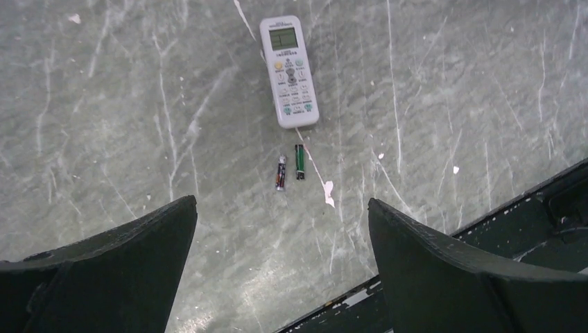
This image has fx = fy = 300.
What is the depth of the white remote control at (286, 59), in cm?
35.7
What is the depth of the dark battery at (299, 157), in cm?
36.0
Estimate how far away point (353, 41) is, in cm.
38.5
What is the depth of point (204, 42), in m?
0.360
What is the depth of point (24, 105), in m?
0.332
